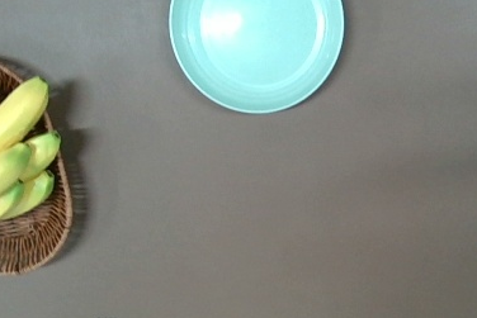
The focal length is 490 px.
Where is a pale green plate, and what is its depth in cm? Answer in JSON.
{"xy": [256, 22], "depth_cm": 57.6}
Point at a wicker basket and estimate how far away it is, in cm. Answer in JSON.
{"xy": [5, 243], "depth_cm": 64.2}
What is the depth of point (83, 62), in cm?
59.5
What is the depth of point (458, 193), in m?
0.625
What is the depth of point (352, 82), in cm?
59.5
